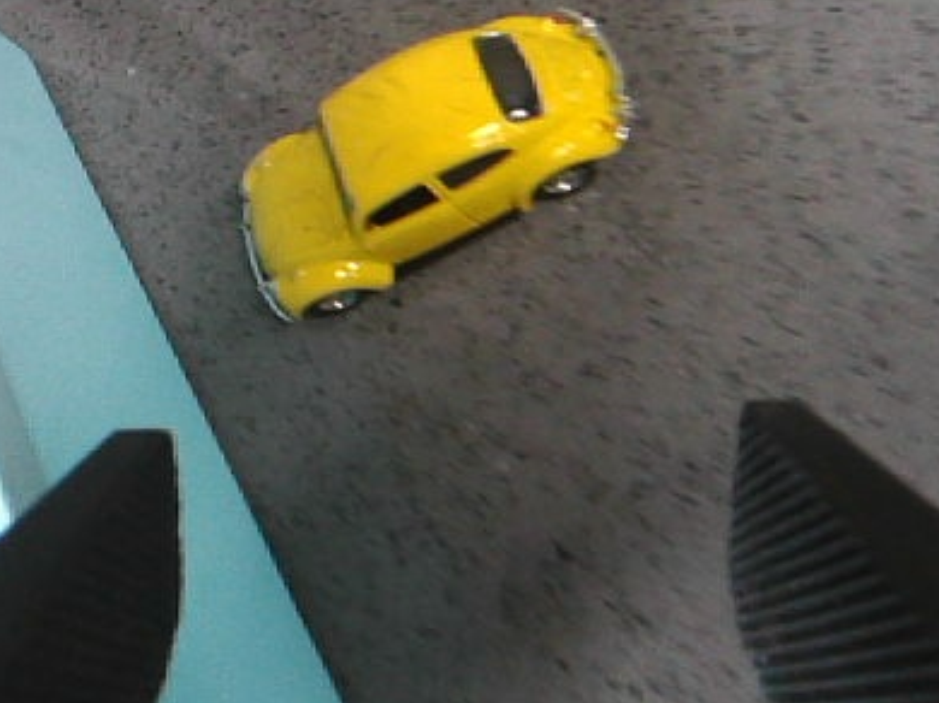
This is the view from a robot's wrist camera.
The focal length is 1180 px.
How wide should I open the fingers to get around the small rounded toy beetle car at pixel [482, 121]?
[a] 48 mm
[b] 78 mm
a
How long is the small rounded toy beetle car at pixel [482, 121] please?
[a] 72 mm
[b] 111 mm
b
